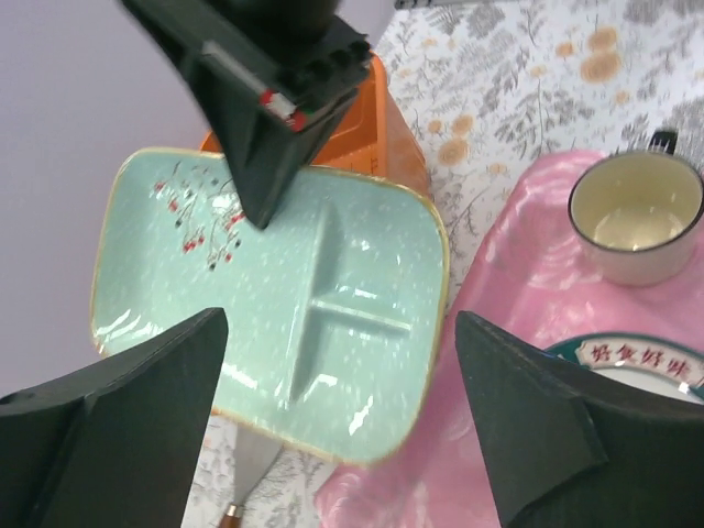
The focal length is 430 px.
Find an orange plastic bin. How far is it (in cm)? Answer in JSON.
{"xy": [385, 156], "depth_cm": 37.3}
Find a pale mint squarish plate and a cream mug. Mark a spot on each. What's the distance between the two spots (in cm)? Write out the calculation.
Pale mint squarish plate: pixel (331, 296), depth ≈ 21.4 cm
Cream mug: pixel (636, 204), depth ≈ 37.7 cm
Gap in the image plane ≈ 27.4 cm
Depth gap = 37.7 − 21.4 = 16.3 cm
Straight-line distance = √(gap in the image plane² + depth gap²) = √(27.4² + 16.3²) = 31.9 cm
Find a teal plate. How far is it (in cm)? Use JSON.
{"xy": [663, 367], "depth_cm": 33.5}
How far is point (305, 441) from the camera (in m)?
0.206
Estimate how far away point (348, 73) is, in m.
0.185
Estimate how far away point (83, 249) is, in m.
0.527
